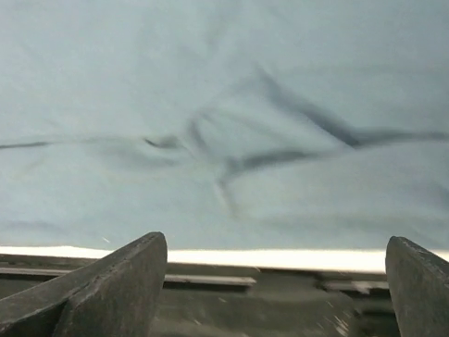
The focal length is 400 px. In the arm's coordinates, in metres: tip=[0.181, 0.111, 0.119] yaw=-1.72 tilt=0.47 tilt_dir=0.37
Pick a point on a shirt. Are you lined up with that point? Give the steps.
Shirt: pixel (264, 109)
Going straight down, the gripper lands at: (325, 136)
Error right in the picture ≈ -0.041 m
Error up in the picture ≈ 0.014 m
Picture right, in the arm's axes = (cos(yaw), sin(yaw)) = (cos(-1.72), sin(-1.72)) = (-0.149, -0.989)
Picture up, in the arm's axes = (-sin(yaw), cos(yaw)) = (0.989, -0.149)
Move = error right × picture right + error up × picture up = -0.041 × (-0.149, -0.989) + 0.014 × (0.989, -0.149) = (0.020, 0.038) m
New position = tip + move = (0.181, 0.111) + (0.020, 0.038) = (0.201, 0.149) m
Distance to move = √(0.020² + 0.038²) = 0.043 m
Lined up (within 0.02 m)? 0.043 ≥ 0.02, so no
